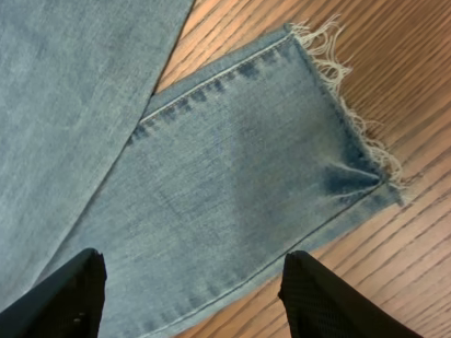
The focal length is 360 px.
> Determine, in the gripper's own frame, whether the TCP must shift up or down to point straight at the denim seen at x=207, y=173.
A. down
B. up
A.
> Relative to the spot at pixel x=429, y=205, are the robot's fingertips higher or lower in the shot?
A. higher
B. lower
B.
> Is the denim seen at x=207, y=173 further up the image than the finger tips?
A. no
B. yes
B.
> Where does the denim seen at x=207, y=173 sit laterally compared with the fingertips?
Right by 0.009 m.
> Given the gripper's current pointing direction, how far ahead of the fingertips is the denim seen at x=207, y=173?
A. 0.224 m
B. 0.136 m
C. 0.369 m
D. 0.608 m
B.
